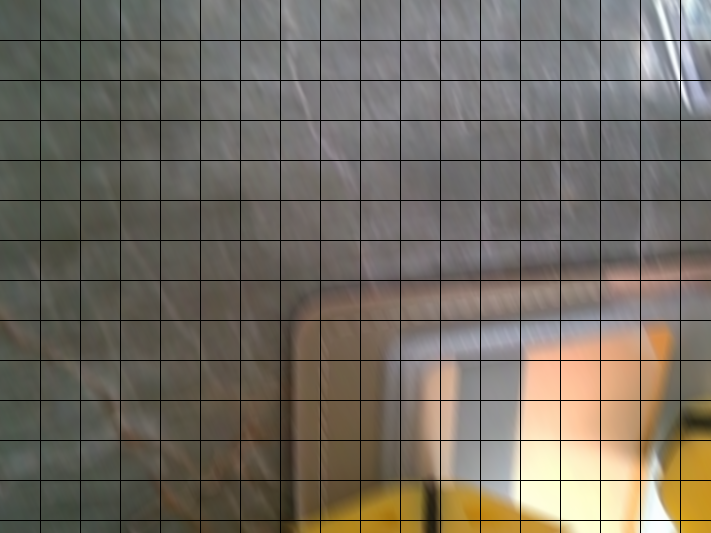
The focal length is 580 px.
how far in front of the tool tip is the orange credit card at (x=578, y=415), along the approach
2.2cm
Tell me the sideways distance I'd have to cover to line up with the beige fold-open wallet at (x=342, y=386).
Left: 1.3cm
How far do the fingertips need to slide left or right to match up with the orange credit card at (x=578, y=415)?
Right: 2.8cm
